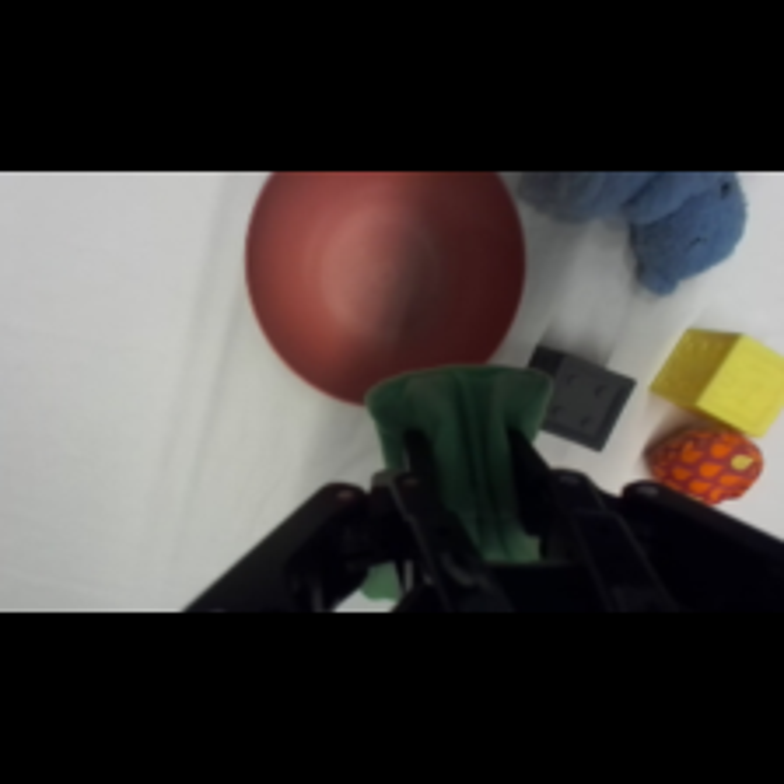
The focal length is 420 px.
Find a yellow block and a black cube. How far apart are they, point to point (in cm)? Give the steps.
Yellow block: pixel (722, 376), depth ≈ 28.9 cm
Black cube: pixel (579, 400), depth ≈ 29.6 cm
Difference across the image ≈ 9.6 cm
Depth difference = 29.6 - 28.9 = 0.7 cm
Total distance = sqrt(difference across the image^2 + depth difference^2) = sqrt(9.6^2 + 0.7^2) = 9.6 cm
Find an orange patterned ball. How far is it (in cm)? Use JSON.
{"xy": [701, 460], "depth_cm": 30.6}
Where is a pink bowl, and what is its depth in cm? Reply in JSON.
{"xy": [386, 281], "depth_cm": 32.1}
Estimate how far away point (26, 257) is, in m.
0.31
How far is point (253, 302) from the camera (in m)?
0.27
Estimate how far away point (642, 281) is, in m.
0.32
